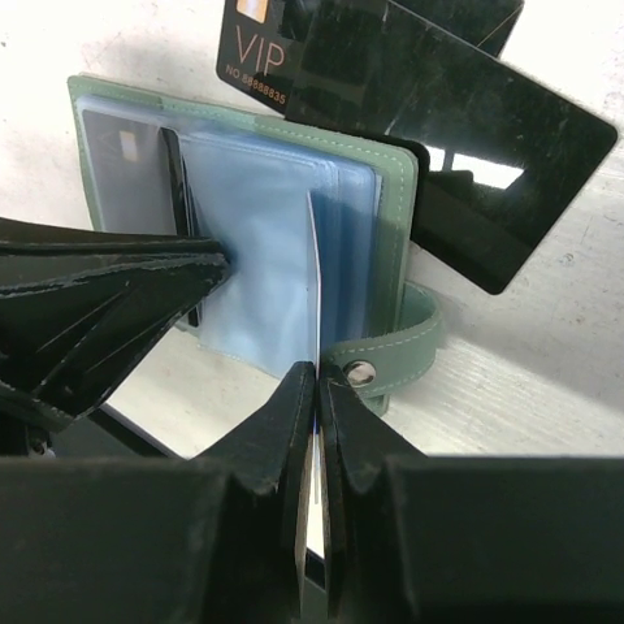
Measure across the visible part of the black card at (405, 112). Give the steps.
True size ≈ 8.5 cm
Edge pixels: (305, 45), (559, 215)
Apparent size = √((559 − 305)² + (215 − 45)²) = 306 px
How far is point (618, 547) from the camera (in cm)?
3.0
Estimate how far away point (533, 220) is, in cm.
13.2
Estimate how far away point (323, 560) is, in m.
0.27
